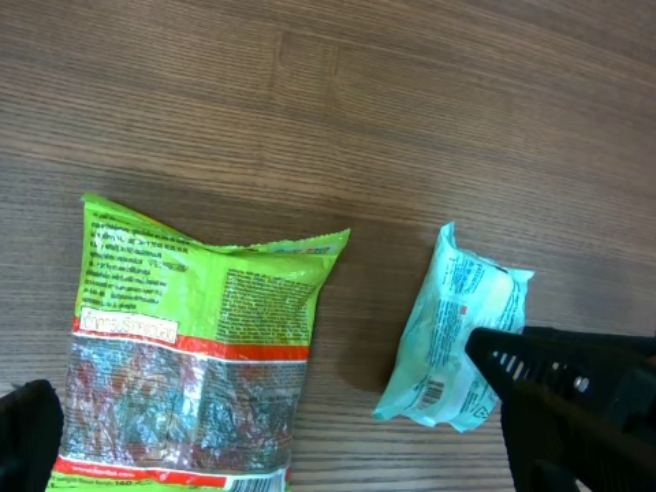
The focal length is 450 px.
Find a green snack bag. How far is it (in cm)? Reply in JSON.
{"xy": [193, 316], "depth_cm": 22.9}
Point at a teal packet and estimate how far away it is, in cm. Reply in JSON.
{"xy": [439, 391], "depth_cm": 25.6}
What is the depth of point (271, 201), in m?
0.267
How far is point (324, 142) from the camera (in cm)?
27.4
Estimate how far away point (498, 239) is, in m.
0.312
